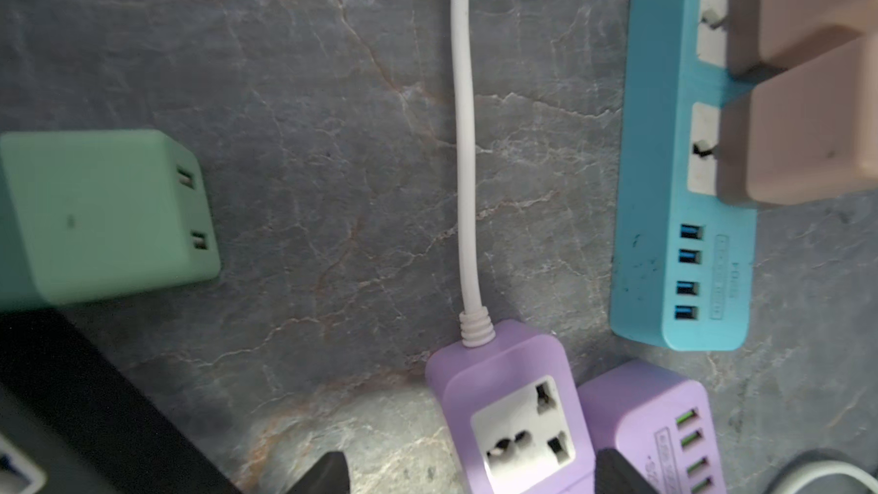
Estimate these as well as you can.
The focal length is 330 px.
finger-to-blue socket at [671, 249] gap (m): 0.11
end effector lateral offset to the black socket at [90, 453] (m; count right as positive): -0.10
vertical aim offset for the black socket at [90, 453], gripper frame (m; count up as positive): 0.01
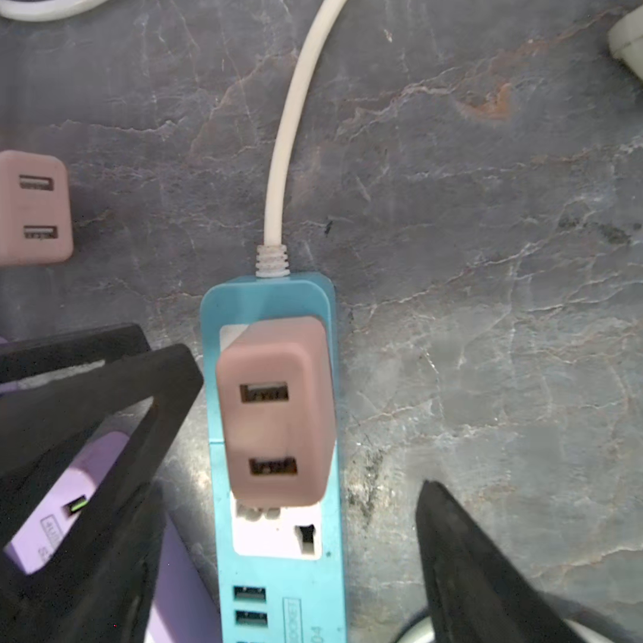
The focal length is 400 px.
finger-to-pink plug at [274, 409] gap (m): 0.02
